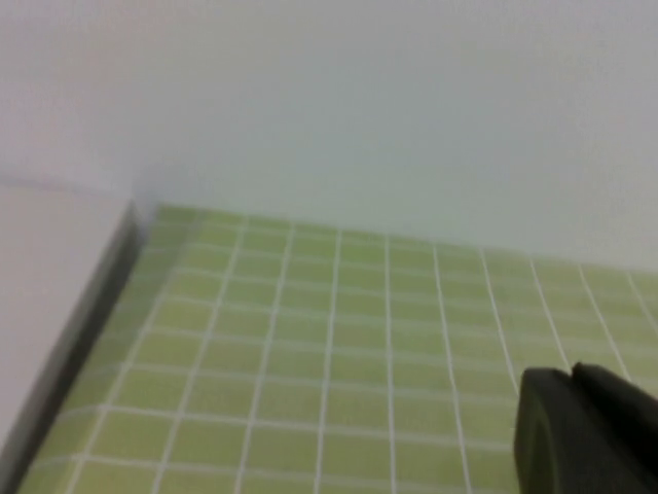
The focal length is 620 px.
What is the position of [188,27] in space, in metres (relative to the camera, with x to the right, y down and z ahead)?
(-0.120, -0.189, 0.526)

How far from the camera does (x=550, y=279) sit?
61.9 cm

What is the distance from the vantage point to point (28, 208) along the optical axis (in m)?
0.626

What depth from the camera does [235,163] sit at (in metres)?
0.609

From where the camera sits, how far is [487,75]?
52.8 centimetres

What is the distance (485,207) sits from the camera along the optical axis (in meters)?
0.618

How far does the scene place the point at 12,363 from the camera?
454 millimetres

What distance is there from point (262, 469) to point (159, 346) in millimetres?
137

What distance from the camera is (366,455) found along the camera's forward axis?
41.8 cm

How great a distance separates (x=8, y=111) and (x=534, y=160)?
494mm

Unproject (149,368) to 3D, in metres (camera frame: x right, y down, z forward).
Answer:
(-0.134, 0.085, 0.462)

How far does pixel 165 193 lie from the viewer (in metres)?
0.640

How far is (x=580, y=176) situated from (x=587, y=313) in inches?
4.99

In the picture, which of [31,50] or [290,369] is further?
[31,50]

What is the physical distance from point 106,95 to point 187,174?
10.2 cm

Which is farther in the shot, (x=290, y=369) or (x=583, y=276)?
(x=583, y=276)

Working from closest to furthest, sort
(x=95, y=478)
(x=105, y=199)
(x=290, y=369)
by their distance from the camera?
(x=95, y=478) → (x=290, y=369) → (x=105, y=199)

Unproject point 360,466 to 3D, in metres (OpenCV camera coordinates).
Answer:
(0.018, 0.140, 0.411)

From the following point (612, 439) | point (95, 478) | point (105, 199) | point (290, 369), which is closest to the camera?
point (612, 439)

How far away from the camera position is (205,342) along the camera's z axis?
49.1 cm

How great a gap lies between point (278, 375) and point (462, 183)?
0.869ft

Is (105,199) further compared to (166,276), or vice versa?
(105,199)

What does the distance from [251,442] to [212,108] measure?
0.306 m
